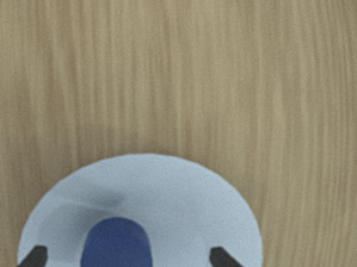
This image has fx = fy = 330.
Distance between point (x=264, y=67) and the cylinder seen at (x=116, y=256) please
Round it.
I'd say 14 cm.
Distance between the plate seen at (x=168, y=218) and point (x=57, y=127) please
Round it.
I'd say 8 cm.
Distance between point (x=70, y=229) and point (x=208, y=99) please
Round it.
I'd say 11 cm.
